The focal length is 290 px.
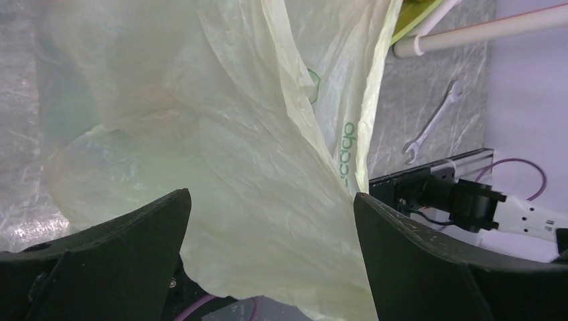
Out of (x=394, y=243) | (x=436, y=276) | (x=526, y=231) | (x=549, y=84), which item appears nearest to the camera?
(x=436, y=276)

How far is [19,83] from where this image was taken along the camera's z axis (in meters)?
0.263

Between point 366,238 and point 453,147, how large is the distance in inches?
25.17

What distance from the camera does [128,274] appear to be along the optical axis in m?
0.091

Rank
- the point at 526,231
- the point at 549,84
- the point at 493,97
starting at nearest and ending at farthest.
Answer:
the point at 526,231
the point at 549,84
the point at 493,97

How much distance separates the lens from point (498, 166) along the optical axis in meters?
0.747

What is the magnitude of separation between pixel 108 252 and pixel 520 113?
874mm

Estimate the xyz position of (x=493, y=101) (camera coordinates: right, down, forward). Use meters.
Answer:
(0.536, -0.156, 0.729)

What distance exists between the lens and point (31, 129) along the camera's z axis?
0.895 feet

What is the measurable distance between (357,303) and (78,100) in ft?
1.023

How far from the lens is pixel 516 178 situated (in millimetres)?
715

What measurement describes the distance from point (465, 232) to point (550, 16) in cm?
55.4

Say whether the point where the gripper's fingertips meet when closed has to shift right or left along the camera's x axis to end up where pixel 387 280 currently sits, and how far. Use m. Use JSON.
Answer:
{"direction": "right", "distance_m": 0.042}

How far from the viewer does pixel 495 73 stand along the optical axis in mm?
713

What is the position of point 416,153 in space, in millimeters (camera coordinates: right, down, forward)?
(271, -18, 584)

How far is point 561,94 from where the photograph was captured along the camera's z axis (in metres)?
0.616

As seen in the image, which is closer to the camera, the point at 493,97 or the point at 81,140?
the point at 81,140

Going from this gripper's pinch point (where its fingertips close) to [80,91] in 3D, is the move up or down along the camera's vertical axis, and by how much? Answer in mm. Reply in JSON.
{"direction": "up", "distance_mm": 89}

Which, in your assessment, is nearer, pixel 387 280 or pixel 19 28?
pixel 387 280

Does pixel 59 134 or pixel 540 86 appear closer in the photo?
pixel 59 134

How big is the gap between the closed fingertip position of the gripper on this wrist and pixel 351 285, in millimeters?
80

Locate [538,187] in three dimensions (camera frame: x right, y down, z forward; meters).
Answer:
(0.607, 0.060, 0.679)

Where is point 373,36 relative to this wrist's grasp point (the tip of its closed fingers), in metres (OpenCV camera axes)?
(0.068, -0.103, 0.047)

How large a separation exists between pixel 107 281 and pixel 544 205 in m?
0.895

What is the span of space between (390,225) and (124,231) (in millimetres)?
86

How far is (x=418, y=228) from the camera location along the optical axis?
0.319 feet

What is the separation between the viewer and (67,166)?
0.291 metres
